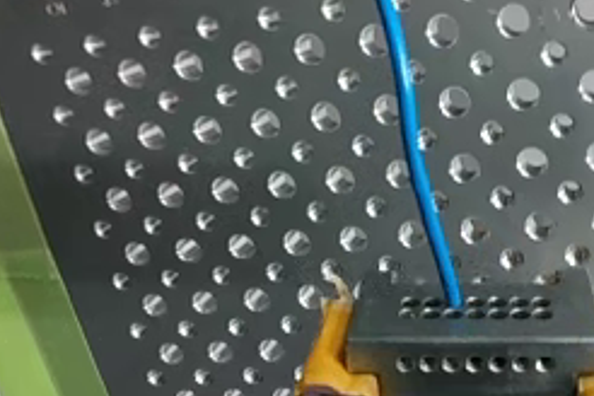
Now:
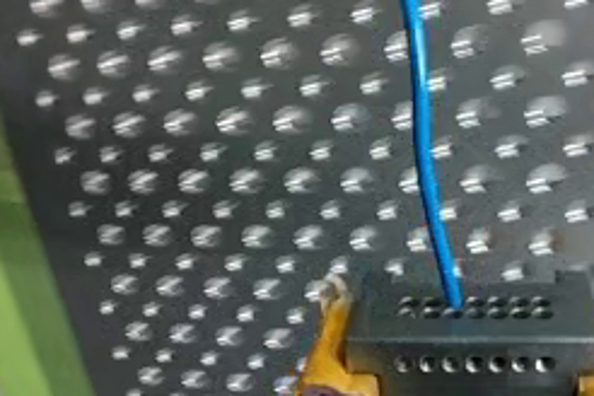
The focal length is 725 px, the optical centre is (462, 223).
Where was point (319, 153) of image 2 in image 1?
[335, 181]
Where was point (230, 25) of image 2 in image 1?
[236, 66]
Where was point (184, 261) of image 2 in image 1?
[204, 299]
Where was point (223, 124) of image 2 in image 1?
[237, 160]
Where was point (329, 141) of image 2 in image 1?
[342, 167]
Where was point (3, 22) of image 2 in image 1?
[3, 78]
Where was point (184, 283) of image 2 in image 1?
[206, 320]
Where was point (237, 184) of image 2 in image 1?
[254, 219]
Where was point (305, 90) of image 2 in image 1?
[316, 122]
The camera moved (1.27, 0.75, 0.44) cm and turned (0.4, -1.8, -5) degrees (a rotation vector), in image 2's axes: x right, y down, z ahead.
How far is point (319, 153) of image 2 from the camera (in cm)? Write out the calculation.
Same point in image 1: (335, 181)
Lens distortion: small
Without the rotation = (335, 181) rotated by (-0.4, 1.8, 5) degrees = (362, 176)
Shift in x = 362 - 319 = 43 px
Pixels from centre = 362 - 462 = -100 px
Depth = (focal length * move right - pixels from centre * move ahead) / shift = (725 * 1.27 - (-100) * 0.44) / 43 = (920.75 - (-44)) / 43 = 964.75 / 43 = 22.4 cm
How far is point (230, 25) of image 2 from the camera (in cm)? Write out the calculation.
Same point in image 1: (236, 66)
Lens distortion: small
Without the rotation = (236, 66) rotated by (-0.4, 1.8, 5) degrees = (275, 55)
Shift in x = 275 - 230 = 45 px
Pixels from centre = 275 - 462 = -187 px
Depth = (focal length * move right - pixels from centre * move ahead) / shift = (725 * 1.27 - (-187) * 0.44) / 45 = (920.75 - (-82.28)) / 45 = 1003.03 / 45 = 22.3 cm
